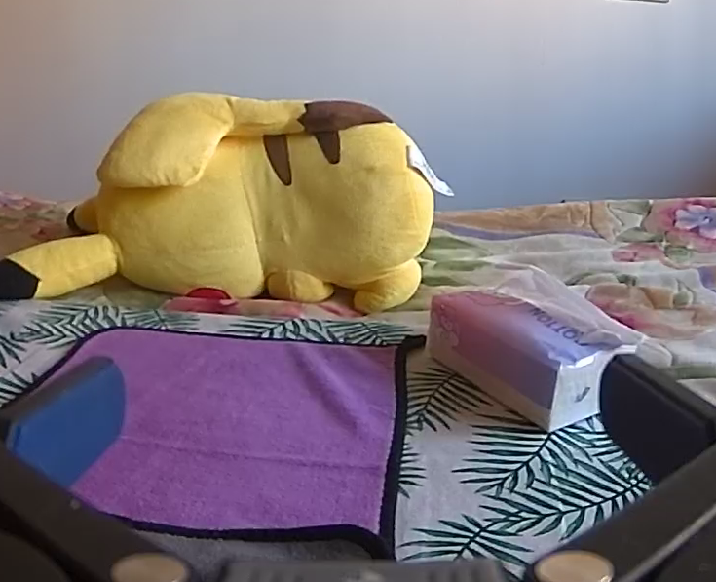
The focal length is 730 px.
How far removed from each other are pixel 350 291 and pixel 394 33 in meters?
1.053

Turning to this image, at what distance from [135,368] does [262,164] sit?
1.000 feet

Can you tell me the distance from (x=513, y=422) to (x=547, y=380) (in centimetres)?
4.5

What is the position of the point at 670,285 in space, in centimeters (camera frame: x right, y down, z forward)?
(37.6, 0.1, 81.5)

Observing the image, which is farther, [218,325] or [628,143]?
[628,143]

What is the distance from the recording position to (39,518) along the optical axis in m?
0.066

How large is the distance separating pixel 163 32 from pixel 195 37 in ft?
0.298

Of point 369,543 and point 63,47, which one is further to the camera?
point 63,47

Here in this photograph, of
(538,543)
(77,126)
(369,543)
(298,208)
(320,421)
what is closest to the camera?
(369,543)

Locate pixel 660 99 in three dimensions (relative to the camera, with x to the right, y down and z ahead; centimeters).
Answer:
(76.4, -46.3, 165.6)

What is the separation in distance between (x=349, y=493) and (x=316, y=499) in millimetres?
21

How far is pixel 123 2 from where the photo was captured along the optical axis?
67.42 inches

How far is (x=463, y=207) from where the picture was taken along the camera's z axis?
5.944ft

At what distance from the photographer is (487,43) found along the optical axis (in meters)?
1.664

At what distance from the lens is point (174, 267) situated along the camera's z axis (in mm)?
763

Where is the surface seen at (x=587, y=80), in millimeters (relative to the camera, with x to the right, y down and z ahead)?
(569, -509, 1664)

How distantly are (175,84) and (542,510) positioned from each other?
5.333ft

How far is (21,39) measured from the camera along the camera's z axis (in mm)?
1772

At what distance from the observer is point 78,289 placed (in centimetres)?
75.0

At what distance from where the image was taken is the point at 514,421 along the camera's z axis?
0.518 m

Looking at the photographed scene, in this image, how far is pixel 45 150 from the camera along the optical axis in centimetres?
188.3

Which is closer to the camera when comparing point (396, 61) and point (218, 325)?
point (218, 325)

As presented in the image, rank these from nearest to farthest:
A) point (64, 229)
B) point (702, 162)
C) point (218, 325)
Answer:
point (218, 325) → point (64, 229) → point (702, 162)
